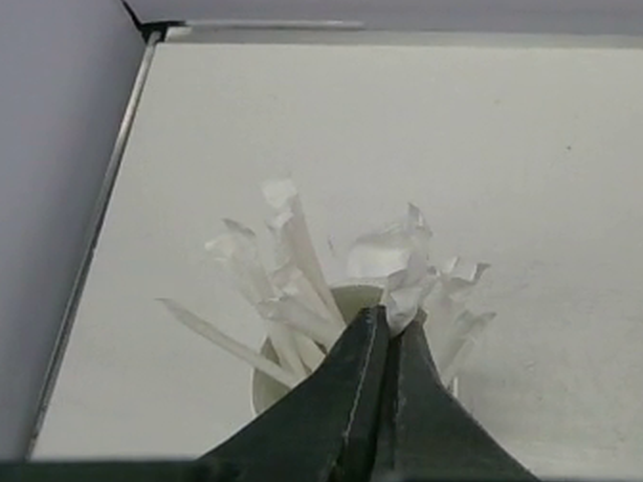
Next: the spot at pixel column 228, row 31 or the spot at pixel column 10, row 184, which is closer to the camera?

spot at pixel column 10, row 184

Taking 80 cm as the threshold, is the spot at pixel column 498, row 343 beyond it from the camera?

no

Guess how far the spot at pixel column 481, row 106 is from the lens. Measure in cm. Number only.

60

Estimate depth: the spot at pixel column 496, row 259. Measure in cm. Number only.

54

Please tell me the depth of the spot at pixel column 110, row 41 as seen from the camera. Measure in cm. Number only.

71

